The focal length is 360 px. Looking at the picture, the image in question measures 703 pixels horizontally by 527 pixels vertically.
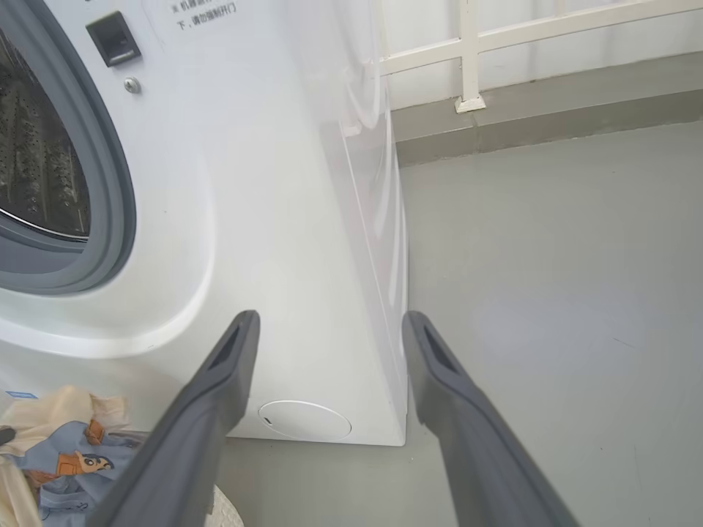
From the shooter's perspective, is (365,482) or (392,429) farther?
(365,482)

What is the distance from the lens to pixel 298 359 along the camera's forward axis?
0.300 m

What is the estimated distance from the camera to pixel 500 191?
0.765 m

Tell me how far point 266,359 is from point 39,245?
0.292 m

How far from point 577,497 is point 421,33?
901mm

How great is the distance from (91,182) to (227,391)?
0.226 m

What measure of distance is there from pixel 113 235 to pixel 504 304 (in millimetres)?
516

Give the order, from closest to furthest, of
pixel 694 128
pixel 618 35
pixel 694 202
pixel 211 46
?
pixel 211 46
pixel 694 202
pixel 694 128
pixel 618 35

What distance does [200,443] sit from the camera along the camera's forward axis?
0.061 meters

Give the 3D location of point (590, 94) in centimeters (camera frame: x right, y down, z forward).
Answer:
(54.8, -38.8, 84.9)

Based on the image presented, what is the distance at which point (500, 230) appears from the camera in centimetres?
67.9

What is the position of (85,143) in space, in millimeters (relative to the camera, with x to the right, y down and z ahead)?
(-165, -75, 205)

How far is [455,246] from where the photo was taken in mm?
676

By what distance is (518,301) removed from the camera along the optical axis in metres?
0.554

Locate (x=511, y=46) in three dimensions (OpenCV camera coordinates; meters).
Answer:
(0.363, -0.492, 0.828)

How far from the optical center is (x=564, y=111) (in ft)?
2.698

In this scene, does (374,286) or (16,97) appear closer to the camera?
(374,286)

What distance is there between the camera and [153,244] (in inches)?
10.28

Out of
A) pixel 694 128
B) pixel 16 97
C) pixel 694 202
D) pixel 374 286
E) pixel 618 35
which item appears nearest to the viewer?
pixel 374 286

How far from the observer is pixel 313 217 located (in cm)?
20.3

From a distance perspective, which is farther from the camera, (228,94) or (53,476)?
(53,476)

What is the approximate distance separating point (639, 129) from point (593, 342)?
0.613 meters

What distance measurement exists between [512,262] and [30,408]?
2.167ft
